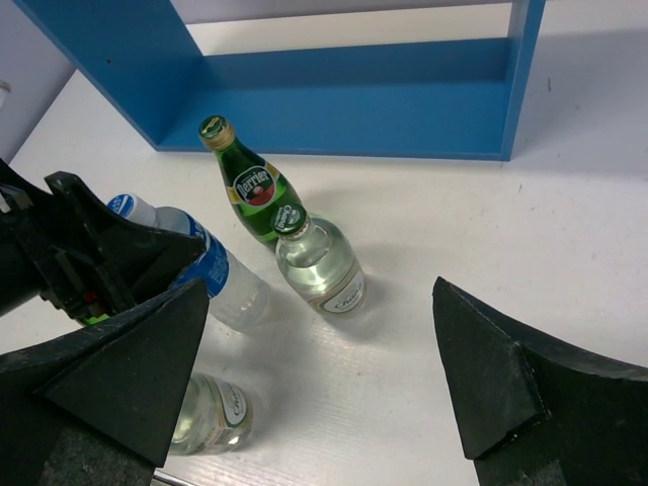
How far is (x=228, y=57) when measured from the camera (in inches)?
26.16

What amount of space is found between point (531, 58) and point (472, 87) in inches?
7.11

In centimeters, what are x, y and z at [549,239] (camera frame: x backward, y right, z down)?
(-40.4, 22.2, -0.2)

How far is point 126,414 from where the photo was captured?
0.094 meters

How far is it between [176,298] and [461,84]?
49.8 cm

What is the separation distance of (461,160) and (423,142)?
0.051 metres

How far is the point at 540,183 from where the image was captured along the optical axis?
43.4 centimetres

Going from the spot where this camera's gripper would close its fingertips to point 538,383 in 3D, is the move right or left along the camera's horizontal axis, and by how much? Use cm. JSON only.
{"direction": "right", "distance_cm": 4.2}

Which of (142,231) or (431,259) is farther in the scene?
(431,259)

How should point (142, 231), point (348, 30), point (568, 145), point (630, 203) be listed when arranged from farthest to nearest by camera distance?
point (348, 30) → point (568, 145) → point (630, 203) → point (142, 231)

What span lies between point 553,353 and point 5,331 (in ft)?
2.182

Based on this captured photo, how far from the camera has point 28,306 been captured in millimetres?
536

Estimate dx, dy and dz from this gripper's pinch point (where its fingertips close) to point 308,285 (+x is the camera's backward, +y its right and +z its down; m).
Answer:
(-0.181, -0.014, 0.018)

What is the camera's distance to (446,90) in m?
0.515

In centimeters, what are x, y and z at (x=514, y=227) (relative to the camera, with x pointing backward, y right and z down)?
(-41.9, 19.4, -1.4)

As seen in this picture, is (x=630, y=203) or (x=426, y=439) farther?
(x=630, y=203)

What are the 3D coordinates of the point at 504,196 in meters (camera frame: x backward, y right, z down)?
(-0.437, 0.191, -0.049)

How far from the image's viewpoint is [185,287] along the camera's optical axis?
13.3 cm

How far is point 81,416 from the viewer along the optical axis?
3.06 inches

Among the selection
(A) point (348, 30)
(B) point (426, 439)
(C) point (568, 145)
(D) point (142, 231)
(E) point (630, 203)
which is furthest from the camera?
(A) point (348, 30)

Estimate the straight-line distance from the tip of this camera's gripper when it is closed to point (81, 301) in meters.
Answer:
0.184

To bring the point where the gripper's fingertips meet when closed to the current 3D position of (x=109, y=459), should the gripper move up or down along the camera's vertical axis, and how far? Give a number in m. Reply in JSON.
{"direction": "down", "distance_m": 0.030}

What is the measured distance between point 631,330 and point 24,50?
39.28 inches

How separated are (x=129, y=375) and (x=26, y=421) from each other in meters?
0.030

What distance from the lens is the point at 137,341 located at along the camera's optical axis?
0.098m

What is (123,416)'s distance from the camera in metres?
0.092

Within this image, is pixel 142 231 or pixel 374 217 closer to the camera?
pixel 142 231
